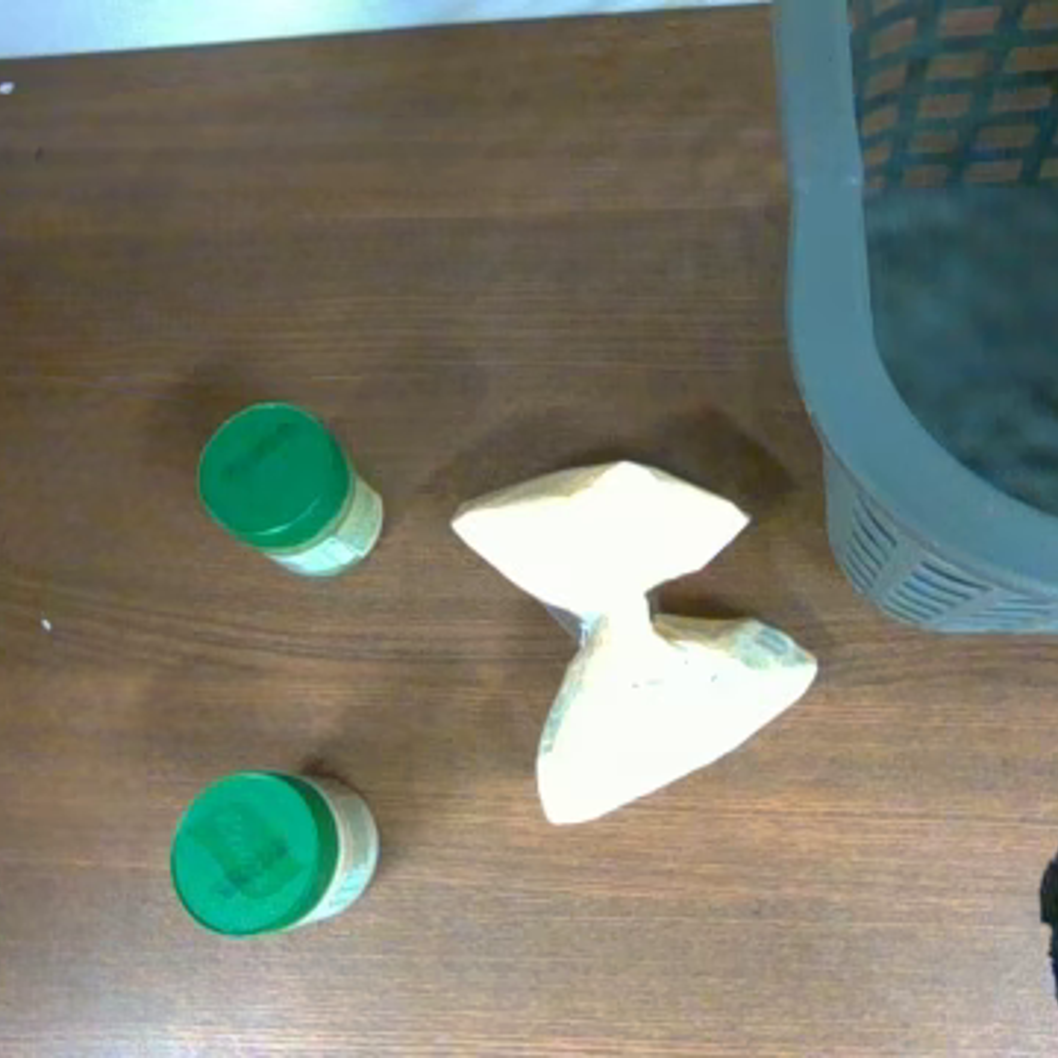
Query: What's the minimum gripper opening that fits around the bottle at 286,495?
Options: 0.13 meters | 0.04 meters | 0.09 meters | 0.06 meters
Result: 0.06 meters
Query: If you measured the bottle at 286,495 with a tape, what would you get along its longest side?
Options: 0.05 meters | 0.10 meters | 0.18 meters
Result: 0.10 meters
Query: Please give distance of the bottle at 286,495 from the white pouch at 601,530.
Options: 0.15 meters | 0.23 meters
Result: 0.15 meters
